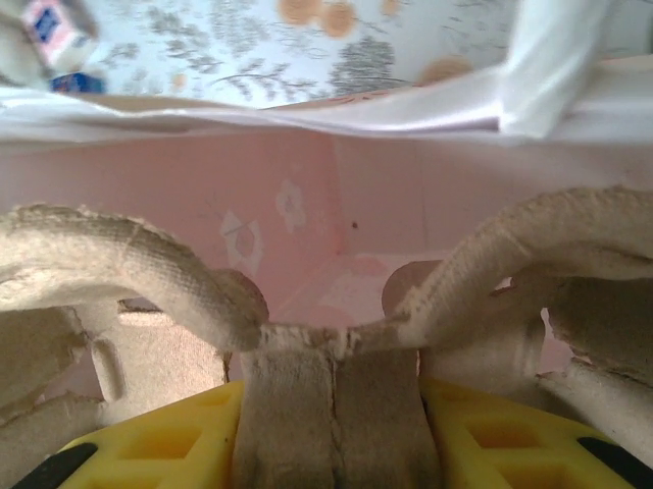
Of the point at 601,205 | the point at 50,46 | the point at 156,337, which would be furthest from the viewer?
the point at 50,46

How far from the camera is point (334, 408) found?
6.6 centimetres

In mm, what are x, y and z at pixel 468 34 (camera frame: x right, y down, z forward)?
(101, -152, 285)

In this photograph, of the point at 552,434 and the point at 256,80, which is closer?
the point at 552,434

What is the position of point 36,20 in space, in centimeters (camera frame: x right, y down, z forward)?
(-31.4, -24.0, 42.3)

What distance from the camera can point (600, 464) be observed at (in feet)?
0.183

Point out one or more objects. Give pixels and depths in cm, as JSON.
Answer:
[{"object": "pulp carrier", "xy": [122, 275], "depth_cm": 7.1}]

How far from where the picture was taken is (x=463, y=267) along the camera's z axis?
0.226 feet

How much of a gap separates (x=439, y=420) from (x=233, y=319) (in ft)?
0.132

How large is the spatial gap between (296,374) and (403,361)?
0.76 inches

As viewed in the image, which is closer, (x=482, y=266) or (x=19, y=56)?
(x=482, y=266)

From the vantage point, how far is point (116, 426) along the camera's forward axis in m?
0.068

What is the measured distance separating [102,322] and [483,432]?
94mm

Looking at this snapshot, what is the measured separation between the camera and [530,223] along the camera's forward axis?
6.4 cm

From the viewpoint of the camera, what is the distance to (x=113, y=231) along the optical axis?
0.226ft

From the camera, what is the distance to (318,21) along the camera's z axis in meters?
0.330

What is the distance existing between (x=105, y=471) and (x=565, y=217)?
7.9cm

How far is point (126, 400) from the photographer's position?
0.106 meters
